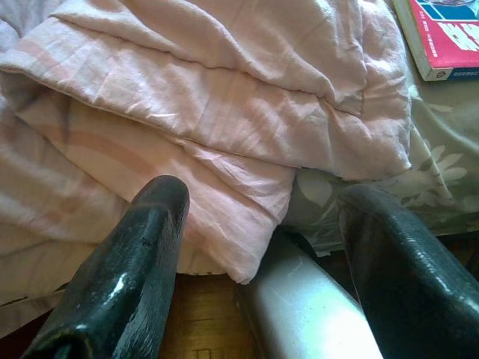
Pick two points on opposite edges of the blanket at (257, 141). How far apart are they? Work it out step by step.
Actual size ≈ 24.9 cm
Edge pixels: (49, 141), (408, 141)
Size in pixels = 408 - 49 = 359 px
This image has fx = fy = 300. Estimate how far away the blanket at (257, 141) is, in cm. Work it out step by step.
Distance from the camera = focal length · actual size / size in pixels = 300 · 24.9 / 359 = 20.8 cm
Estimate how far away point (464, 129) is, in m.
0.242
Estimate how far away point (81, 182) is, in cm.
20.4
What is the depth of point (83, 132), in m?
0.202
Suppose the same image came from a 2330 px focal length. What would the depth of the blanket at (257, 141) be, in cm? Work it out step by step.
Distance from the camera = focal length · actual size / size in pixels = 2330 · 24.9 / 359 = 161.6 cm
